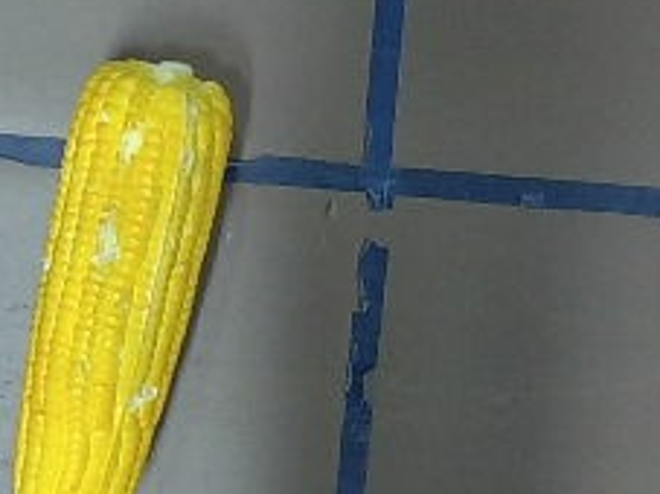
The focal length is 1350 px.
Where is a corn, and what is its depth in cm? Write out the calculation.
Pixel: (155, 126)
Edges: (37, 319), (179, 351)
Size in pixels = √((179 - 37)² + (351 - 319)²) = 146 px
Real size ≈ 4.6 cm
Depth = focal length × real size / size in pixels = 1350 × 4.6 / 146 = 42.5 cm
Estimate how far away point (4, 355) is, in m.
0.468
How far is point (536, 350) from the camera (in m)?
0.466
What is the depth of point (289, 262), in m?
0.464
